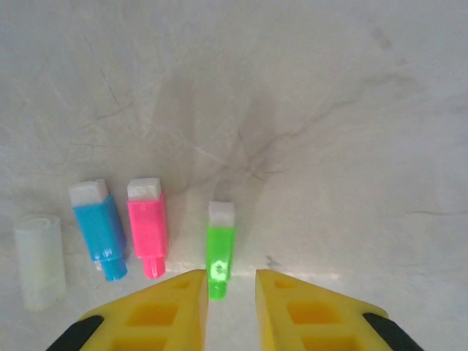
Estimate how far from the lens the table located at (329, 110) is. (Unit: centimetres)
Approx. 11cm

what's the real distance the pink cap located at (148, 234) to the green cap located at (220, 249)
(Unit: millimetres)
Approx. 29mm

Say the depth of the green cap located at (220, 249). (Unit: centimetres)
Approx. 11cm

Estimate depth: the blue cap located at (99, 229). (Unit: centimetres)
Approx. 11cm

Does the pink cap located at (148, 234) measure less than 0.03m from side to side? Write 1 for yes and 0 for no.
1

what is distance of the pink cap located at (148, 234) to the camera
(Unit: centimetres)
Approx. 11cm

